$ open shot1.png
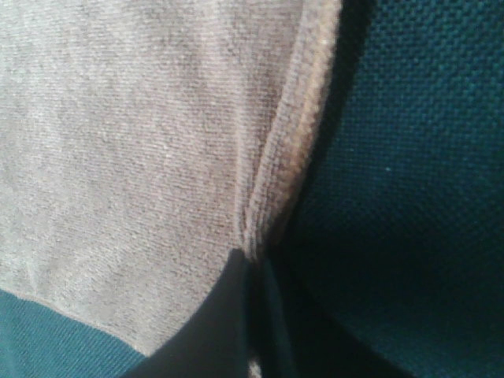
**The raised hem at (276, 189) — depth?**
4.2 inches

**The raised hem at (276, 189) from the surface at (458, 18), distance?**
2.2 inches

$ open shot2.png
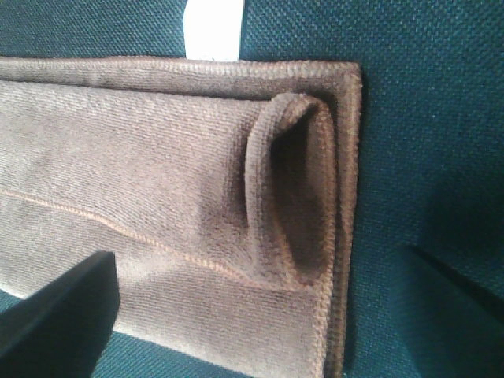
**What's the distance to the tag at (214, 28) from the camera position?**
5.9 inches

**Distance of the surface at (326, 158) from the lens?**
5.1 inches

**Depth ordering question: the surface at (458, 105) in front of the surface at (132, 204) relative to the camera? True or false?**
true

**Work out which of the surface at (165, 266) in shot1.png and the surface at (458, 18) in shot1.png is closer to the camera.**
the surface at (458, 18) in shot1.png

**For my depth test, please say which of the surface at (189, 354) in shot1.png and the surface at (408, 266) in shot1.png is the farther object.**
the surface at (408, 266) in shot1.png

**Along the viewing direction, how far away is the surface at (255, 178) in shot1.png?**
4.3 inches

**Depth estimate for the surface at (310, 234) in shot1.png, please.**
4.2 inches

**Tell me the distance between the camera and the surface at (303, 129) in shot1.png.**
3.9 inches

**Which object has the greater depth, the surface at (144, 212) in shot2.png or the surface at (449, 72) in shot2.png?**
the surface at (144, 212) in shot2.png

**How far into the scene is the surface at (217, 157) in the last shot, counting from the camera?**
5.3 inches

